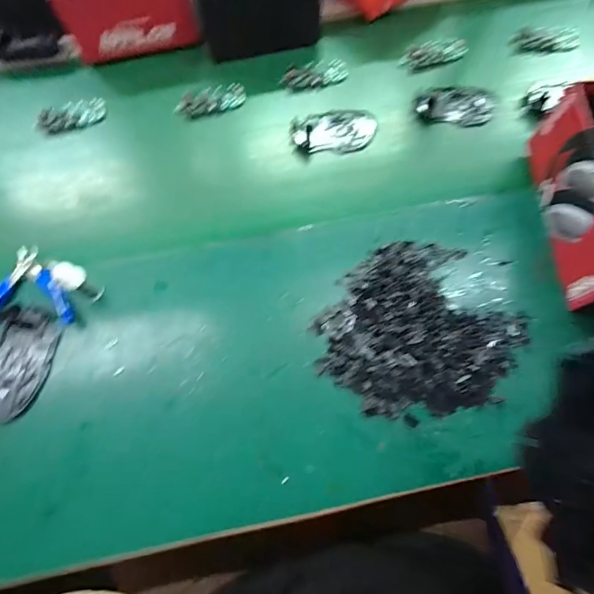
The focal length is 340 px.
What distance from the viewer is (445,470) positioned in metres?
0.319

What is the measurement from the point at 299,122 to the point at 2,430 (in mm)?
502

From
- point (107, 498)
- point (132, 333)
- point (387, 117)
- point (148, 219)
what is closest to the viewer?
point (107, 498)

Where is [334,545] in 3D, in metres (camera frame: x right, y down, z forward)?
(0.042, 0.278, 0.382)

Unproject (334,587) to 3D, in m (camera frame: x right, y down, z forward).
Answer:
(0.040, 0.307, 0.362)

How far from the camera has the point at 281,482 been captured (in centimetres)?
32.2

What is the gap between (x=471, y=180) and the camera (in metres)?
0.443

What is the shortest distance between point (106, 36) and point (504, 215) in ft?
2.075

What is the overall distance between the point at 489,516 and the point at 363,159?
17.61 inches

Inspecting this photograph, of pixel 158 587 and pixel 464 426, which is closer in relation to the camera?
pixel 464 426

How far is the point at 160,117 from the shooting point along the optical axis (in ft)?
1.671

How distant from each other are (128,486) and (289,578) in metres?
0.207

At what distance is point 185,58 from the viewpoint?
55.5 centimetres

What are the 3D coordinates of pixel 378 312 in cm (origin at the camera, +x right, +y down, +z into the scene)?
(8.7, 1.7, 36.6)

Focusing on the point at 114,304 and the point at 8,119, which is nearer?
the point at 114,304

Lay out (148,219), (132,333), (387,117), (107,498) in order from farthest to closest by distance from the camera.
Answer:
(387,117)
(148,219)
(132,333)
(107,498)

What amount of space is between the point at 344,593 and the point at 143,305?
376mm

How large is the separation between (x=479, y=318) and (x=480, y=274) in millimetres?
58

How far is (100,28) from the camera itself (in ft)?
1.687

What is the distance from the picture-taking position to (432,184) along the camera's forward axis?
17.48 inches

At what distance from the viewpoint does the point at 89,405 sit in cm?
35.2

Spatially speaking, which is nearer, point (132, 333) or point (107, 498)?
point (107, 498)

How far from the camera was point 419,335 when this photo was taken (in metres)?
0.355
